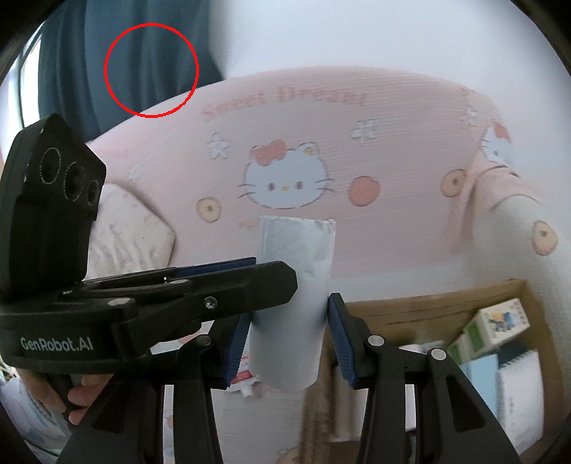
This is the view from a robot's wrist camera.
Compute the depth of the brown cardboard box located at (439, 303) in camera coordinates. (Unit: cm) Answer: roughly 17.9 cm
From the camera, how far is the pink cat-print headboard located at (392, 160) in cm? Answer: roughly 37.4 cm
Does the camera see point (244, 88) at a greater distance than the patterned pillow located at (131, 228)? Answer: no
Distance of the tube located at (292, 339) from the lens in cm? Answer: roughly 9.6 cm
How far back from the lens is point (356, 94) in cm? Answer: roughly 33.6 cm
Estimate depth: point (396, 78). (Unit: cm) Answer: roughly 29.0 cm
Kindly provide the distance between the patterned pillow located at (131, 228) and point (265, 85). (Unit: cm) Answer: roughly 46.8 cm
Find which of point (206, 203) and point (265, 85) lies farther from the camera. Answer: point (206, 203)
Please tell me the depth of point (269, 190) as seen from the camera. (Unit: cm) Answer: roughly 48.1 cm
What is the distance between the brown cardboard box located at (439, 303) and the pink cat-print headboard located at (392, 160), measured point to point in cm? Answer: roughly 29.9 cm
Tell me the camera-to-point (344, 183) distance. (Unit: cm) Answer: roughly 42.9 cm
